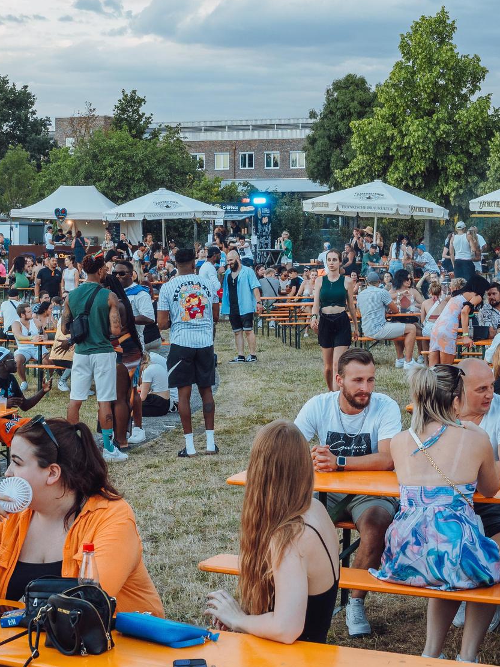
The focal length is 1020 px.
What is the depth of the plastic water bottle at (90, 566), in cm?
325.6
